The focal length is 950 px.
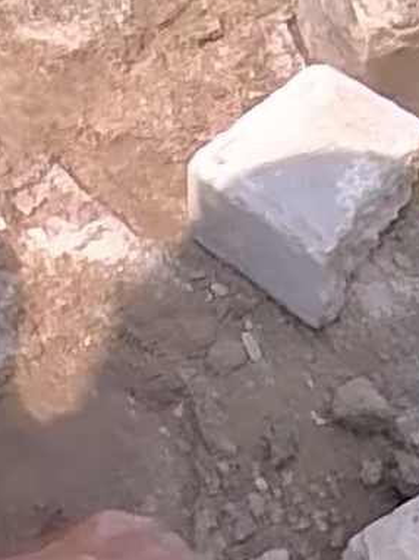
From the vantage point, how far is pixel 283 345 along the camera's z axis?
18.94 inches

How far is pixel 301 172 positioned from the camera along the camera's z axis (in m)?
0.457

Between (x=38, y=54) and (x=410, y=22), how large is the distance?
23.4 centimetres

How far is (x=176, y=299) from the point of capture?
49.2 cm

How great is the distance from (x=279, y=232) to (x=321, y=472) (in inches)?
4.55

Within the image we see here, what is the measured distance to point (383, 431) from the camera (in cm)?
45.2

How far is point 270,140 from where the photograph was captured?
1.541 ft

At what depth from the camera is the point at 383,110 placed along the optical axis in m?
0.484

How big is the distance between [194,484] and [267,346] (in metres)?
0.076

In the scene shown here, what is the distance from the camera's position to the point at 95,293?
49.6cm

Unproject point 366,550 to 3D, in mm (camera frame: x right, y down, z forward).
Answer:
(56, 95, 339)

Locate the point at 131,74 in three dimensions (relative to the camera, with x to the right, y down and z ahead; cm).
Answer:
(-4.8, -12.6, 57.4)

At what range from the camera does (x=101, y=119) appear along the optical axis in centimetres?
56.2

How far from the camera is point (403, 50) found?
0.478 metres

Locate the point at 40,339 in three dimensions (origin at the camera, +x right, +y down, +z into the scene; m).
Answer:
(-0.086, 0.030, 0.488)

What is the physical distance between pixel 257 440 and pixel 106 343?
0.297 ft
